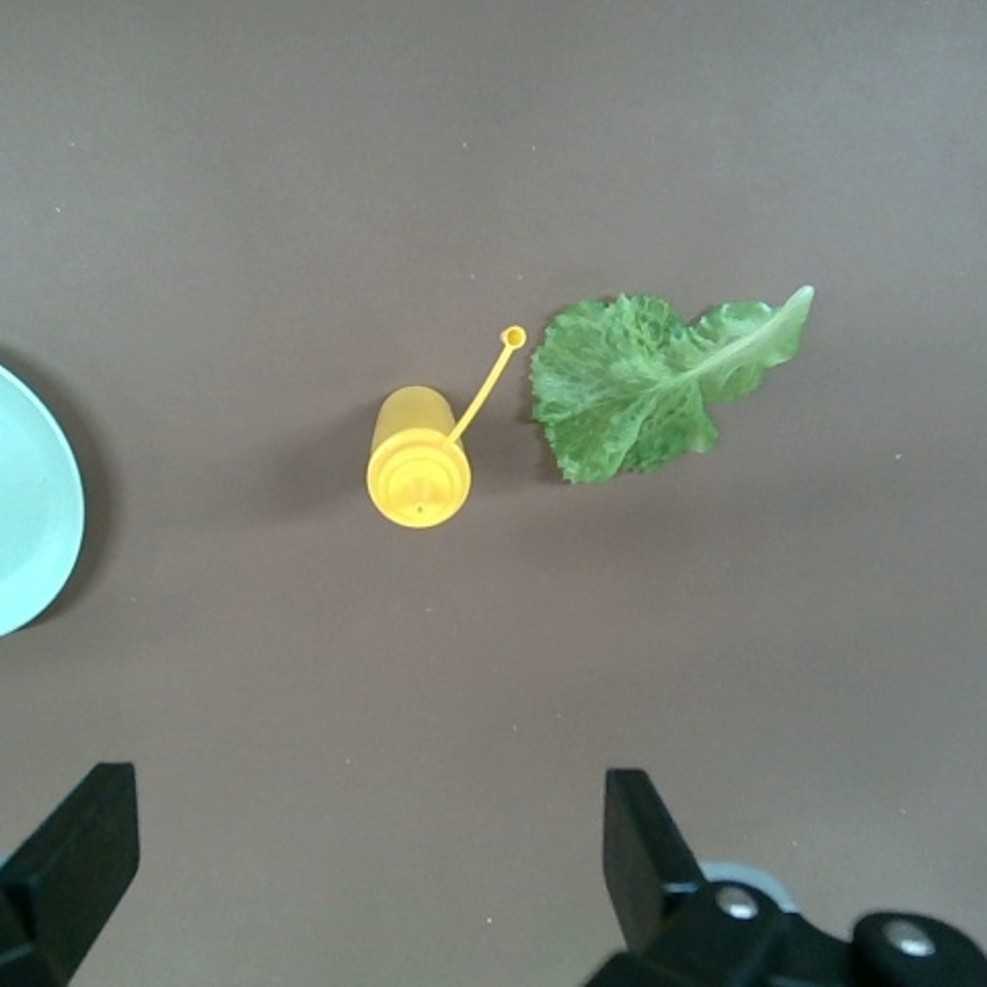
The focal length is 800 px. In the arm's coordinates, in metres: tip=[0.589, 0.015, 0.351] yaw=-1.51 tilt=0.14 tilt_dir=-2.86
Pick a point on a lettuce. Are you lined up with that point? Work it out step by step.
Lettuce: at (663, 381)
Spot straight below the gripper: (388, 518)
Offset right in the image ≈ 0.164 m
Offset up in the image ≈ 0.046 m
Image right, in the arm's axes = (cos(yaw), sin(yaw)) = (cos(-1.51), sin(-1.51)) = (0.061, -0.998)
Image up, in the arm's axes = (-sin(yaw), cos(yaw)) = (0.998, 0.061)
Move = offset right × image right + offset up × image up = 0.164 × (0.061, -0.998) + 0.046 × (0.998, 0.061) = (0.056, -0.161) m
Target = tip + move = (0.589, 0.015) + (0.056, -0.161) = (0.645, -0.146) m
Distance to move = √(0.056² + (-0.161)²) = 0.170 m
Lined up (within 0.02 m)? 0.170 ≥ 0.02, so no
